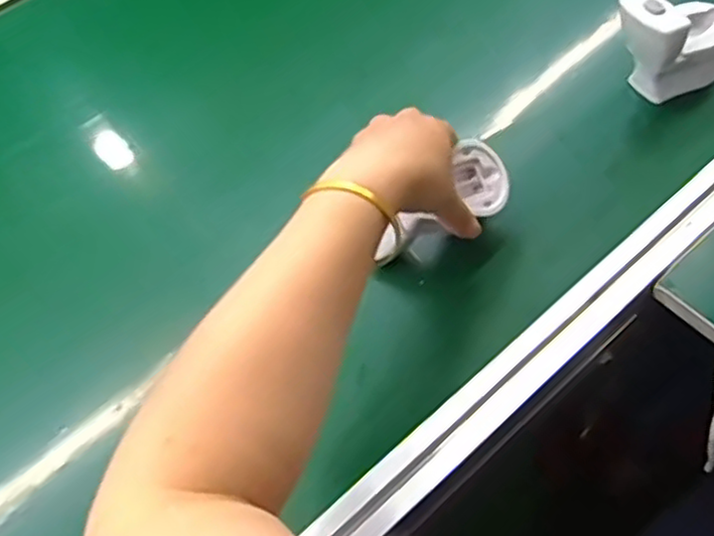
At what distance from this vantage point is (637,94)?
1.959 ft

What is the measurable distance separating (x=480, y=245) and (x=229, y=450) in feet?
1.107

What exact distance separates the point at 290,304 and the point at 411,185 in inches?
4.36

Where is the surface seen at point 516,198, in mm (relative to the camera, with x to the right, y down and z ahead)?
(145, -63, 601)

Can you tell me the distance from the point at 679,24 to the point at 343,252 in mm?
349

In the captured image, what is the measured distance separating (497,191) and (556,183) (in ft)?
0.314

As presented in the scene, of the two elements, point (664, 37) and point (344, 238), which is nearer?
point (344, 238)

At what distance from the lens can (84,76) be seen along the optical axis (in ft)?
5.179

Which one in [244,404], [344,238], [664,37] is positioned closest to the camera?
[244,404]

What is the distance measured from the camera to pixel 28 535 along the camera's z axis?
54.1cm

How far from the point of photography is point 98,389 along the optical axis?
1.786 m

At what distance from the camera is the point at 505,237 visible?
0.593 m

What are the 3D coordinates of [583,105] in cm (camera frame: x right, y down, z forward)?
(21.2, -15.3, 60.8)

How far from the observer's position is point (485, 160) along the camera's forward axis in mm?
539

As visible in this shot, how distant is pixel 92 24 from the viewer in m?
1.518

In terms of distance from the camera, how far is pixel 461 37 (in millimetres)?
1794

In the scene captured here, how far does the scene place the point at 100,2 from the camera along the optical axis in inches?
58.68

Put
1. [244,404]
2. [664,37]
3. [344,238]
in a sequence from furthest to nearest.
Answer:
[664,37], [344,238], [244,404]

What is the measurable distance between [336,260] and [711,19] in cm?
43.5

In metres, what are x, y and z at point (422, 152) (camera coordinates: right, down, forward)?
(0.042, -0.071, 0.415)
